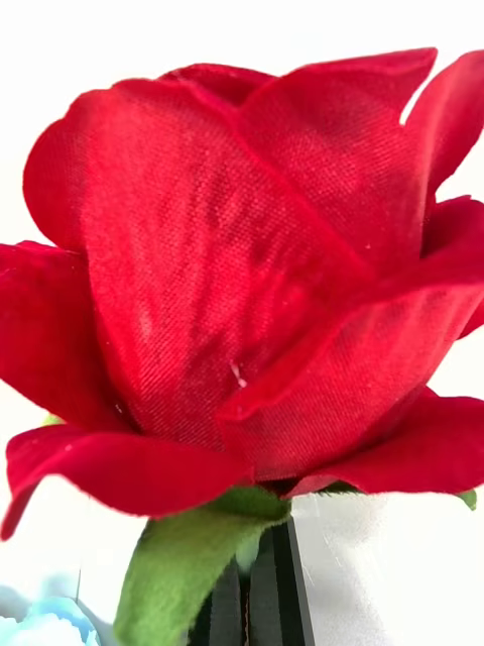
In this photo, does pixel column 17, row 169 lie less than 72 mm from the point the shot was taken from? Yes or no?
No
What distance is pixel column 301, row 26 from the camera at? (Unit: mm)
113 mm
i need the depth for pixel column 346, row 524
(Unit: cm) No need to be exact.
10 cm
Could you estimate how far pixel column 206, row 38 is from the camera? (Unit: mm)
123 mm
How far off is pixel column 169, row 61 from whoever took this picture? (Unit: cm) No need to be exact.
13 cm
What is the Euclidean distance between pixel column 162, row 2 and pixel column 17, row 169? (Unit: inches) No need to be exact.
3 in
